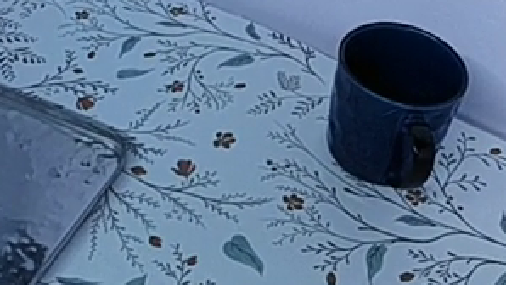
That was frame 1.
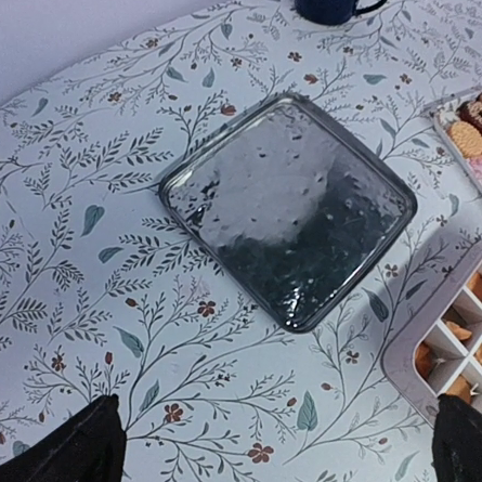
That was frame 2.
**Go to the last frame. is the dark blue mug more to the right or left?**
right

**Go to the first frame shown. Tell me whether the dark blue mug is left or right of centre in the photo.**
right

